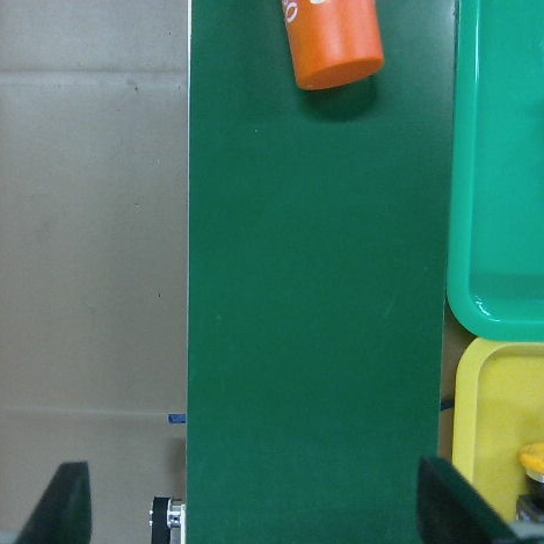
Which horizontal direction does the yellow tray at (516, 387) take toward the orange cylinder in this image, right or left?
Answer: left
In the image, does the yellow tray at (516, 387) appear up or down from the orange cylinder?
Answer: down
Can you tell me whether moving the gripper 7 cm forward would bring its fingertips beyond the orange cylinder? True or false?
Answer: false
Would going 10 cm forward take the gripper's fingertips beyond the yellow tray at (516, 387)? True or false?
Answer: false
